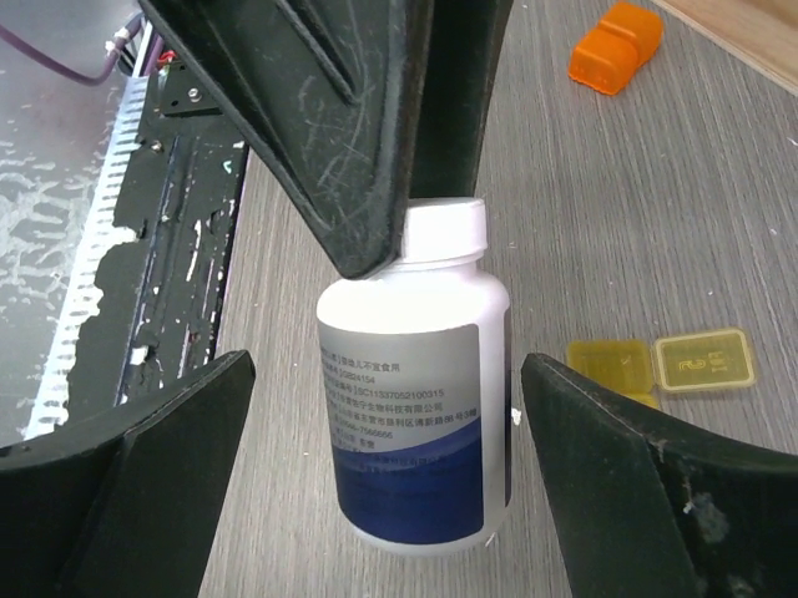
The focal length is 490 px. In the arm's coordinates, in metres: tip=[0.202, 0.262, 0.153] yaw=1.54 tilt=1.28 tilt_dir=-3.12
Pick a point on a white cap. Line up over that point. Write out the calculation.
White cap: pixel (444, 229)
Where the gripper would land: (385, 363)
Offset right in the image ≈ 0.021 m
Offset up in the image ≈ 0.015 m
Image right, in the arm's axes = (cos(yaw), sin(yaw)) = (cos(1.54), sin(1.54)) = (0.031, 1.000)
Image up, in the arm's axes = (-sin(yaw), cos(yaw)) = (-1.000, 0.031)
Move = offset right * image right + offset up * image up = 0.021 * (0.031, 1.000) + 0.015 * (-1.000, 0.031) = (-0.014, 0.021) m
Target = tip + move = (0.202, 0.262) + (-0.014, 0.021) = (0.188, 0.283) m
Length of the move = sqrt((-0.014)^2 + 0.021^2) = 0.025 m
Lined up before the move (within 0.02 m)? 0.025 >= 0.02, so no
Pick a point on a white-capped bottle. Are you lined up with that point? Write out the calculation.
White-capped bottle: pixel (414, 336)
Where the gripper would land: (385, 363)
Offset right in the image ≈ 0.013 m
Offset up in the image ≈ -0.008 m (measured parallel to the ground, though from here the point appears above the landing spot)
Image right, in the arm's axes = (cos(yaw), sin(yaw)) = (cos(1.54), sin(1.54)) = (0.031, 1.000)
Image up, in the arm's axes = (-sin(yaw), cos(yaw)) = (-1.000, 0.031)
Move = offset right * image right + offset up * image up = 0.013 * (0.031, 1.000) + (-0.008) * (-1.000, 0.031) = (0.008, 0.013) m
Target = tip + move = (0.202, 0.262) + (0.008, 0.013) = (0.210, 0.275) m
Length of the move = sqrt(0.008^2 + 0.013^2) = 0.015 m
Lined up (within 0.02 m)? 0.015 < 0.02, so yes
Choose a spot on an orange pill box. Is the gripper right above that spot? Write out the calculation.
Orange pill box: pixel (607, 56)
Where the gripper would land: (385, 363)
Offset right in the image ≈ 0.129 m
Offset up in the image ≈ 0.234 m
Image right, in the arm's axes = (cos(yaw), sin(yaw)) = (cos(1.54), sin(1.54)) = (0.031, 1.000)
Image up, in the arm's axes = (-sin(yaw), cos(yaw)) = (-1.000, 0.031)
Move = offset right * image right + offset up * image up = 0.129 * (0.031, 1.000) + 0.234 * (-1.000, 0.031) = (-0.230, 0.136) m
Target = tip + move = (0.202, 0.262) + (-0.230, 0.136) = (-0.028, 0.398) m
Length of the move = sqrt((-0.230)^2 + 0.136^2) = 0.267 m
Lined up (within 0.02 m)? 0.267 >= 0.02, so no
